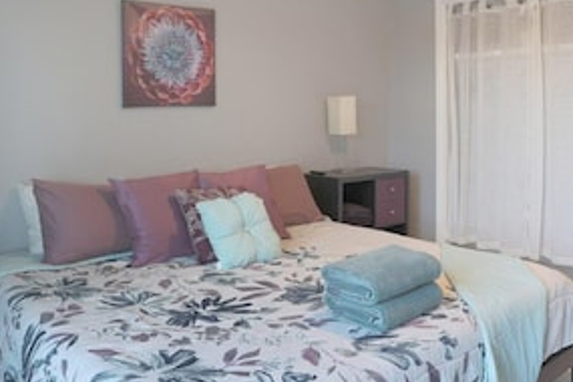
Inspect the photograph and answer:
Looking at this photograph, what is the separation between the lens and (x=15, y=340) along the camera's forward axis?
2079mm

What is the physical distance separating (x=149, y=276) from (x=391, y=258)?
109 cm

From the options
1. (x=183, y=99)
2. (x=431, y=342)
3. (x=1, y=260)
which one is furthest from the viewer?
(x=183, y=99)

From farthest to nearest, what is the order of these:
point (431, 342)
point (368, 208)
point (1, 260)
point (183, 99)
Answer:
point (368, 208) → point (183, 99) → point (1, 260) → point (431, 342)

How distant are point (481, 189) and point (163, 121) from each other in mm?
2472

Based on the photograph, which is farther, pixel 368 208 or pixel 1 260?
pixel 368 208

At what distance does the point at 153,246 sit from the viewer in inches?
107

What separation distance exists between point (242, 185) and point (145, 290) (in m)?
0.98

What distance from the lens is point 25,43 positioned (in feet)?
9.32

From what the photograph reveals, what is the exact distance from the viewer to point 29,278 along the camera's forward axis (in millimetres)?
2460

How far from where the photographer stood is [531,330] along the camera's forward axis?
212 centimetres

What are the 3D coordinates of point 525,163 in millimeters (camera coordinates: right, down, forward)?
(1757, -213, 3938)

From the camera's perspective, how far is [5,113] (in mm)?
2846

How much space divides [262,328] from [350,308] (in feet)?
0.99

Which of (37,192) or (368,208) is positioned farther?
(368,208)

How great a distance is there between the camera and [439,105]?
4.36 metres

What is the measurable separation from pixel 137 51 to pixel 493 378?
249 cm

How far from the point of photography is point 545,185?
3.85m

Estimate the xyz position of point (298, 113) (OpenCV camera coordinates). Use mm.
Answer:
(99, -602, 4101)

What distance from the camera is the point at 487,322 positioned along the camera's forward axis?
1967 millimetres

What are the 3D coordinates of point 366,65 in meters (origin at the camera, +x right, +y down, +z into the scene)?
(0.69, -1.09, 4.55)

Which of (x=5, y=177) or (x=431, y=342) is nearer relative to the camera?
(x=431, y=342)

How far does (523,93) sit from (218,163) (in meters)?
2.26
